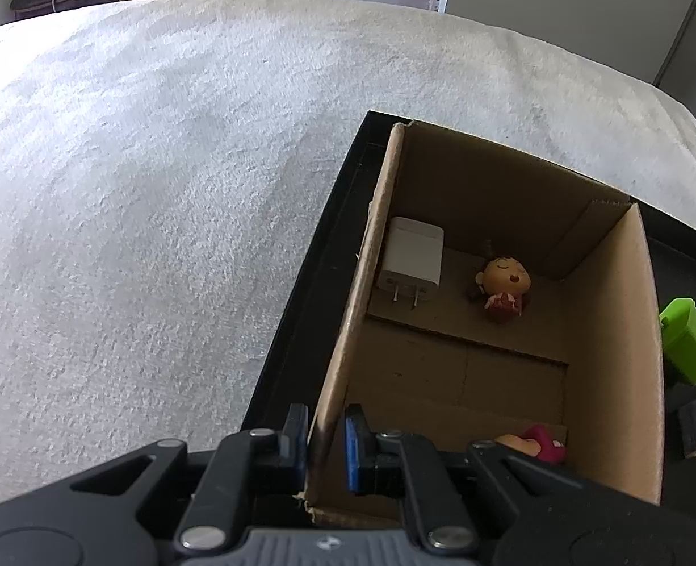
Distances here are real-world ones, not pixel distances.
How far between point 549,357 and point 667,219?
19.8cm

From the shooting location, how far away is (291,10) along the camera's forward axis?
53.9cm

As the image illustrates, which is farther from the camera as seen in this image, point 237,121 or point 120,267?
point 237,121

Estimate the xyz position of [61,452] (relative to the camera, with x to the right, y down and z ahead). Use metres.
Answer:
(-0.176, 0.101, 0.200)

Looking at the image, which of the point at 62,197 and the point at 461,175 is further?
the point at 62,197

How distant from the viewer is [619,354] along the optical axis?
0.19m

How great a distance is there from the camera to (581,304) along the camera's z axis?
24.1cm

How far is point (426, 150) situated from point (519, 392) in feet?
0.49

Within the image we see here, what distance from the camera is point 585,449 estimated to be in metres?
0.19

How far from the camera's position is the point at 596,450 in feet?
0.59

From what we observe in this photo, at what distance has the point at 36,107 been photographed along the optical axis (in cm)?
39.5

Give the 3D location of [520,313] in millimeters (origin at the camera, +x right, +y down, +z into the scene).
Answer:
(105, 17, 241)

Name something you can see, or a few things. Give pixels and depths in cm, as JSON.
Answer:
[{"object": "black tray", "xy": [310, 270], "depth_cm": 25.8}, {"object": "cardboard box", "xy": [611, 332], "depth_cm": 20.1}, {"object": "small doll", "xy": [503, 287], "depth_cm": 24.1}, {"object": "white fuzzy cloth", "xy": [105, 190], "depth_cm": 30.8}, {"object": "green cube", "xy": [690, 341], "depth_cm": 22.1}, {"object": "white charger", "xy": [412, 261], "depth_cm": 24.8}]

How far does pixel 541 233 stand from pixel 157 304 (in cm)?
25.1

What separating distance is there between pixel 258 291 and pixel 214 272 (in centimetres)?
3.4

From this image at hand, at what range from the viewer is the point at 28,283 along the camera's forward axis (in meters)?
0.26

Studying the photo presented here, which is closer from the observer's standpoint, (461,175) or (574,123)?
(461,175)

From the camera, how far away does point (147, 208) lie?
298 mm
